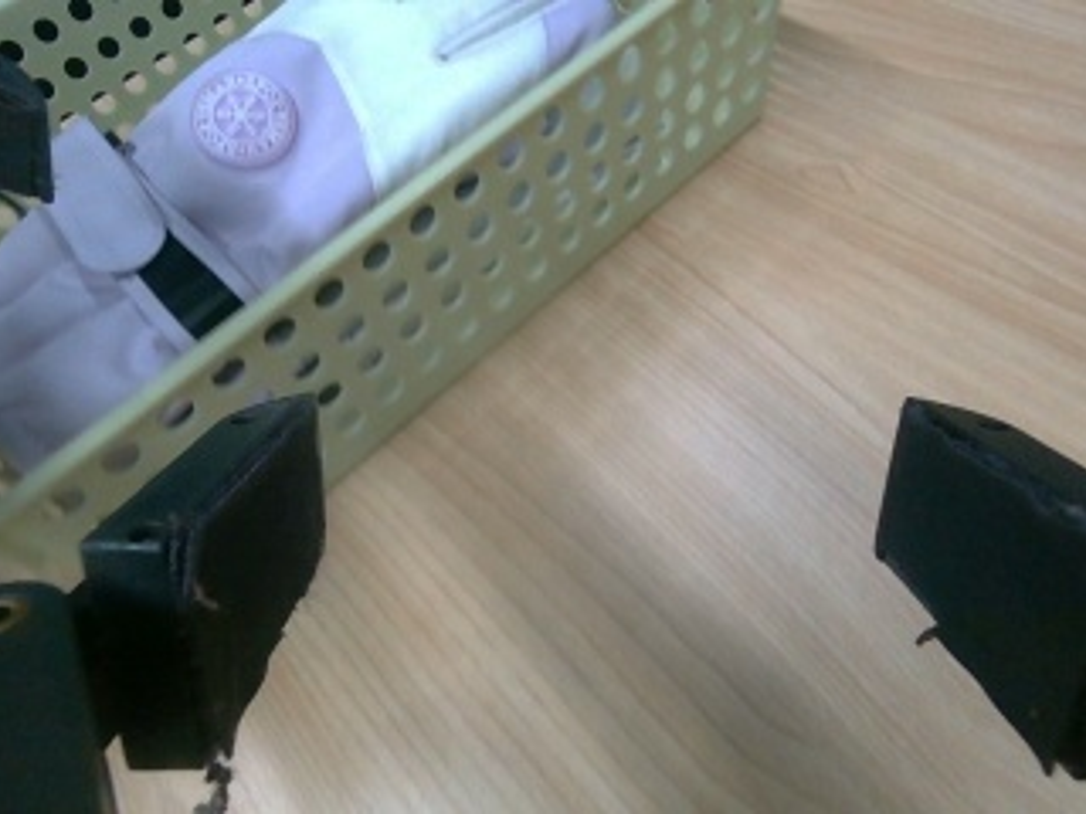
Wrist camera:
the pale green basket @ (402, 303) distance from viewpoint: 198 millimetres.
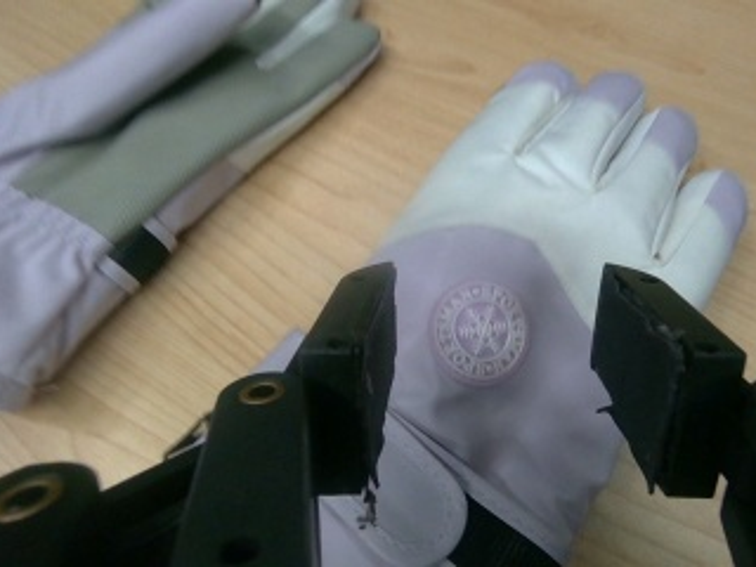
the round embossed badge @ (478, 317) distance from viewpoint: 161 millimetres.
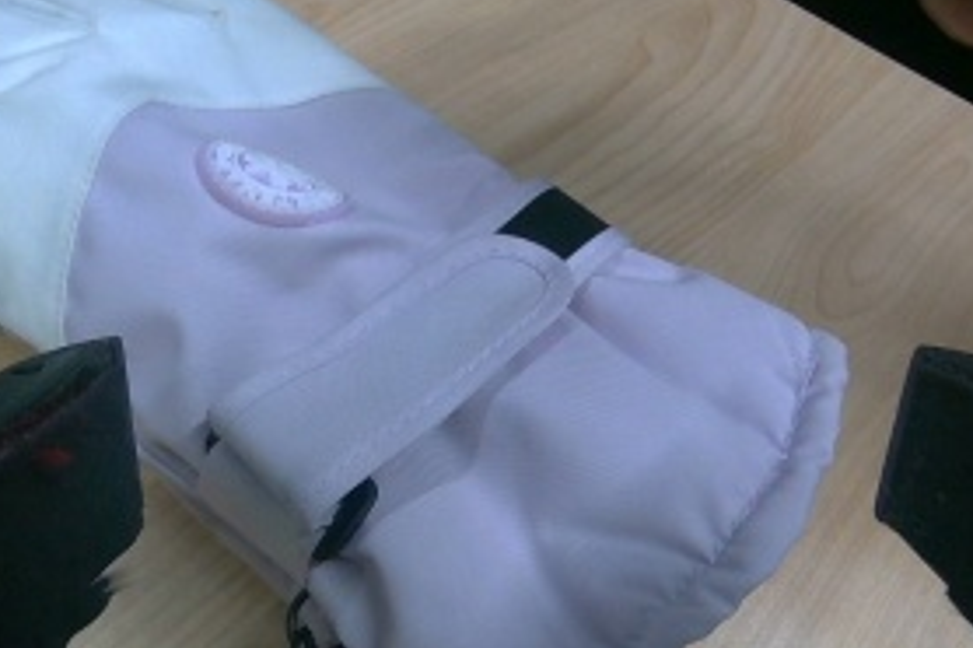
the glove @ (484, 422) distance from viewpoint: 132 millimetres.
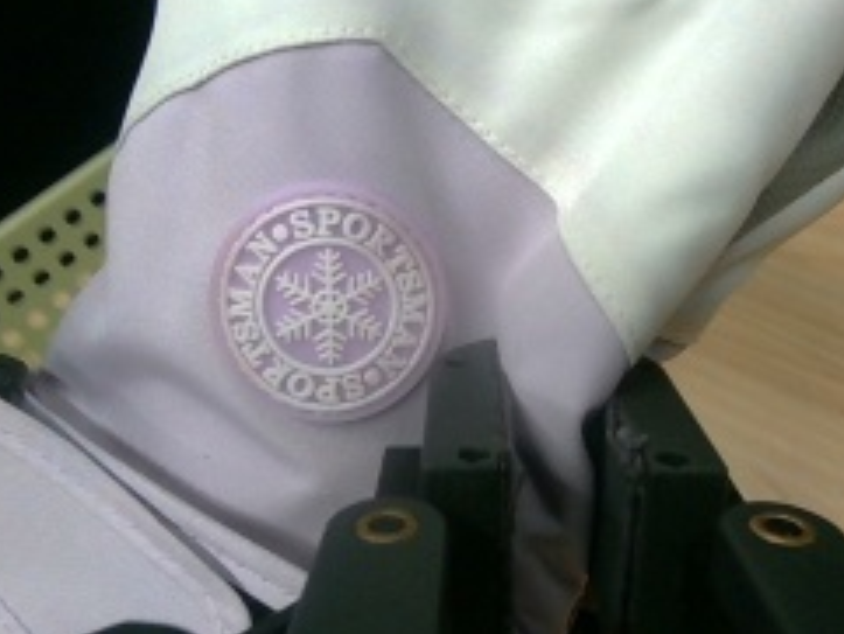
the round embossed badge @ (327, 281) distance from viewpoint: 95 millimetres.
